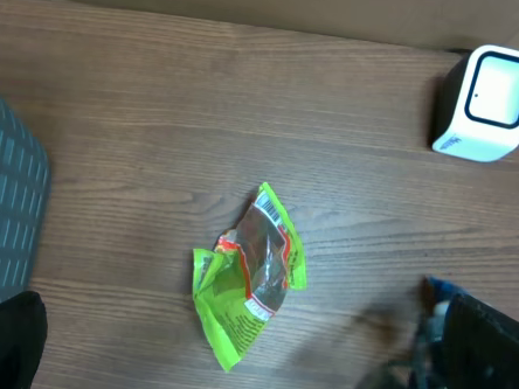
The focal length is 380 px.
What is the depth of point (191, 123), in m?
0.506
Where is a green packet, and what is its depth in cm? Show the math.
Position in the image: (247, 271)
Opposite edges: (201, 319), (294, 231)
Span in the image = sqrt((294 - 201)^2 + (319 - 231)^2) = 128 px
Real span ≈ 14.5 cm
Depth = focal length * real span / span in the image = 380 * 14.5 / 128 = 43.0 cm
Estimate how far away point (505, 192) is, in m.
0.505
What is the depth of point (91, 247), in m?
0.460
